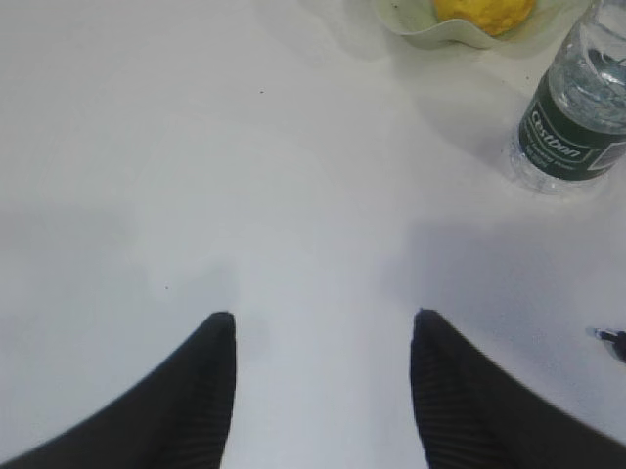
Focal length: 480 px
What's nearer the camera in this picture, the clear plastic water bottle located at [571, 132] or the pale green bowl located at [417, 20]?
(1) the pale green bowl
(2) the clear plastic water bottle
2
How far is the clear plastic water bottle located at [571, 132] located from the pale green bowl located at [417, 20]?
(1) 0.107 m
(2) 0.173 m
2
